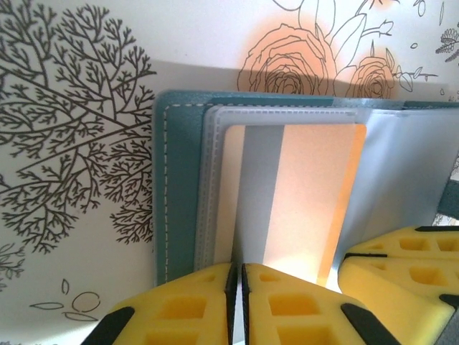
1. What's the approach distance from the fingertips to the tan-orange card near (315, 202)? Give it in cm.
1.4 centimeters
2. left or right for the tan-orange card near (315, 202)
right
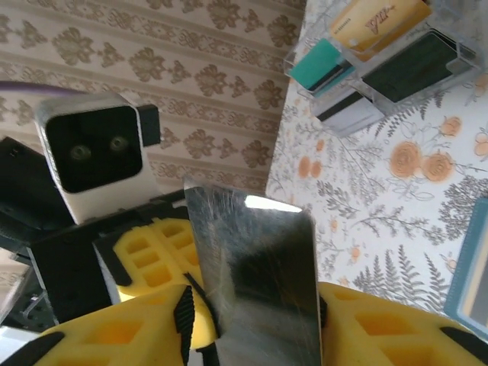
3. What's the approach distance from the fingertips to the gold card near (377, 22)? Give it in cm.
25.5 centimeters
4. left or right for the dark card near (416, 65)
right
